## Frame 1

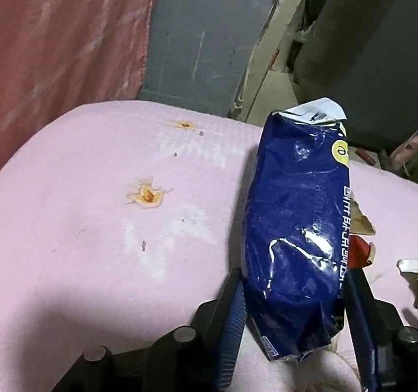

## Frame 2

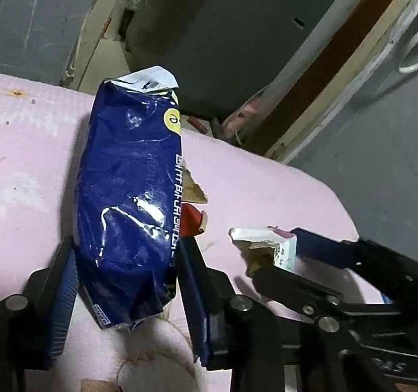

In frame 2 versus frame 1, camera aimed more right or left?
right

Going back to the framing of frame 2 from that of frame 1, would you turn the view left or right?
right

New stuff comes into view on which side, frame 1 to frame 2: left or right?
right

